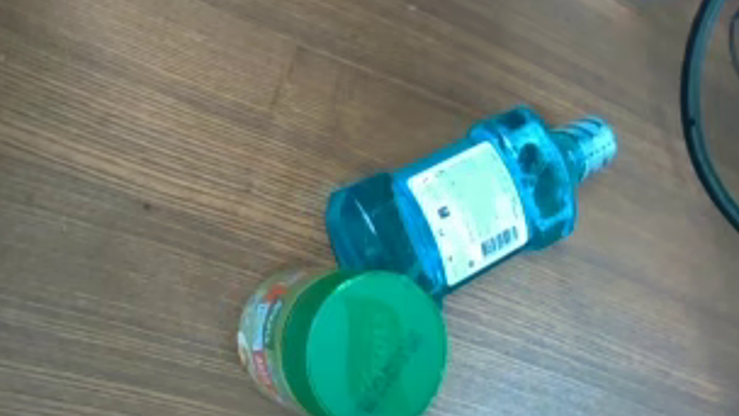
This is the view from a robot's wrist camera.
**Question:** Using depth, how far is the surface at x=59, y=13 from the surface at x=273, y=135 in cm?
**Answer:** around 11.7 centimetres

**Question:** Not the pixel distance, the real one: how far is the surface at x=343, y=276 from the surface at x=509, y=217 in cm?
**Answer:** around 12.9 centimetres

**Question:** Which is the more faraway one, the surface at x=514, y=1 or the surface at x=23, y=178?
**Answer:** the surface at x=514, y=1

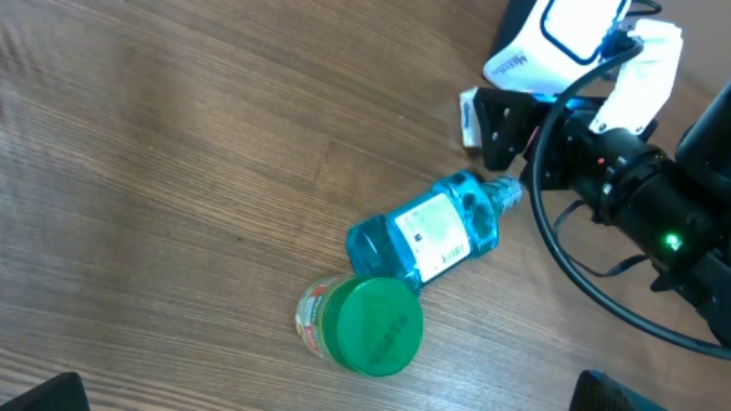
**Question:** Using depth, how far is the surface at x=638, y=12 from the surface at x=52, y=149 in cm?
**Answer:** around 58.9 centimetres

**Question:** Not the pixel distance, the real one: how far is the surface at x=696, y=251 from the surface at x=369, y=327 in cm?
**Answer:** around 20.1 centimetres

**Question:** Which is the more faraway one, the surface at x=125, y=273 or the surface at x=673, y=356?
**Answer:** the surface at x=673, y=356

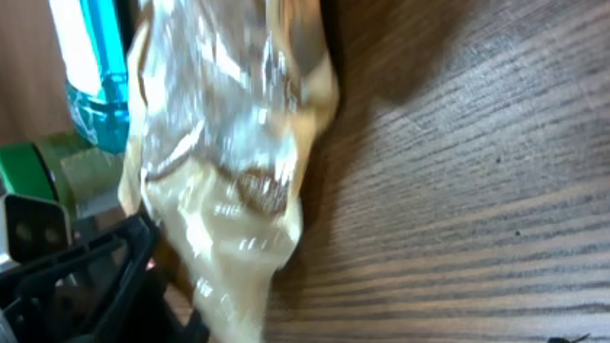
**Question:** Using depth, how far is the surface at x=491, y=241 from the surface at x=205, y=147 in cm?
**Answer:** around 11.0 centimetres

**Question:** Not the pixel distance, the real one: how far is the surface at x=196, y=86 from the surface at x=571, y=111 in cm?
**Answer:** around 12.5 centimetres

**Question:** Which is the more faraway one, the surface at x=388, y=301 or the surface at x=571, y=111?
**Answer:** the surface at x=388, y=301

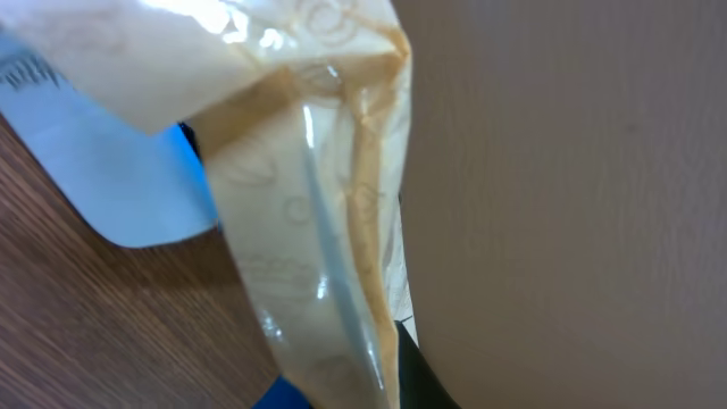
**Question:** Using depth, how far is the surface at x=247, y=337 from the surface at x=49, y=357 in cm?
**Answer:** around 9.7 centimetres

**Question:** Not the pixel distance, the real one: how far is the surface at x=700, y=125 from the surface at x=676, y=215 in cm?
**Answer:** around 6.0 centimetres

